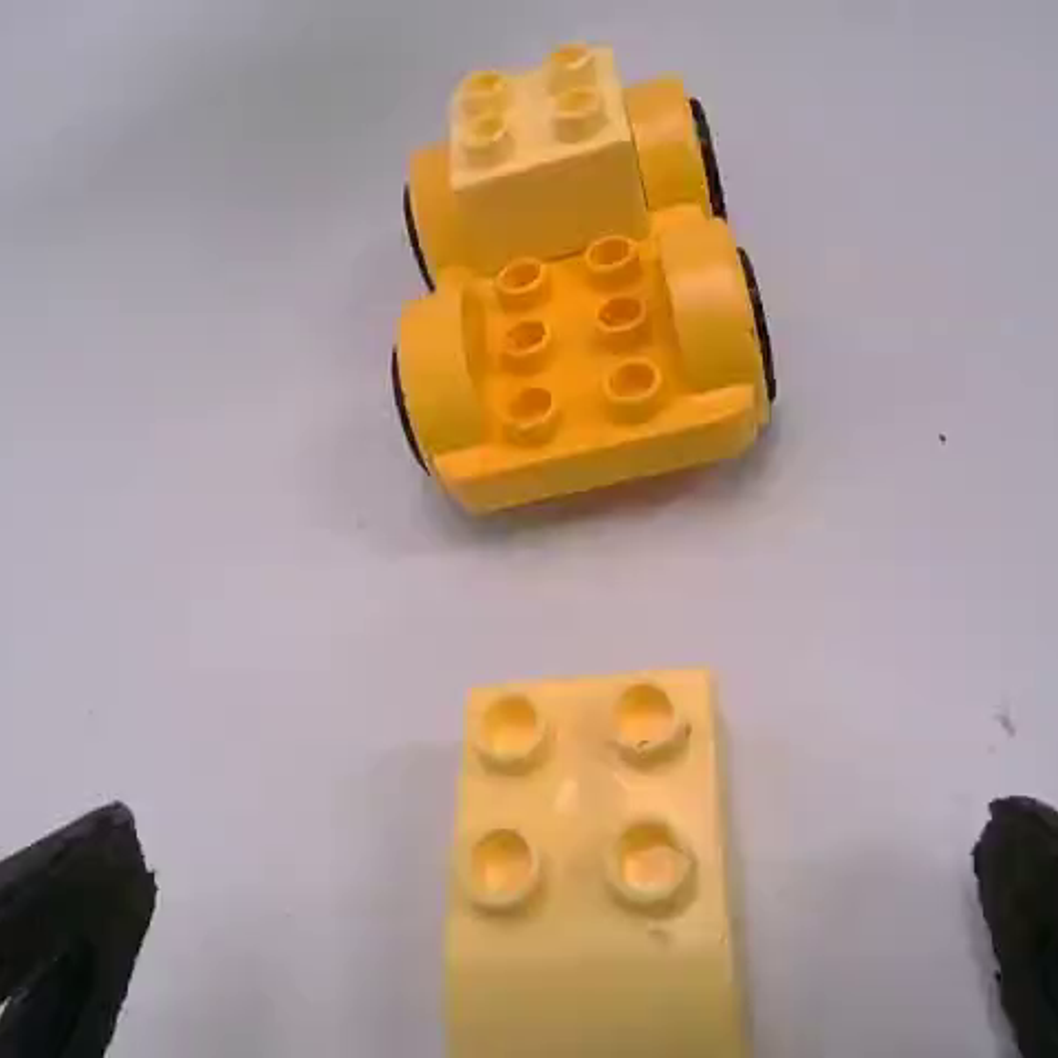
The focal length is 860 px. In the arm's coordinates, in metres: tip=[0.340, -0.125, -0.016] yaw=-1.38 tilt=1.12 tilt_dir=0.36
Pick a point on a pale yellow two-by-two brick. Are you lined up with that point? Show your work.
Pale yellow two-by-two brick: at (547, 166)
Going straight down, the gripper lands at: (571, 854)
Offset right in the image ≈ 0.003 m
Offset up in the image ≈ 0.105 m
Image right, in the arm's axes = (cos(yaw), sin(yaw)) = (cos(-1.38), sin(-1.38)) = (0.190, -0.982)
Image up, in the arm's axes = (-sin(yaw), cos(yaw)) = (0.982, 0.190)
Move = offset right · image right + offset up · image up = 0.003 · (0.190, -0.982) + 0.105 · (0.982, 0.190) = (0.104, 0.017) m
Goal = tip + move = (0.340, -0.125) + (0.104, 0.017) = (0.444, -0.108) m
Distance to move = √(0.104² + 0.017²) = 0.105 m
Lined up (within 0.02 m)? 0.105 ≥ 0.02, so no
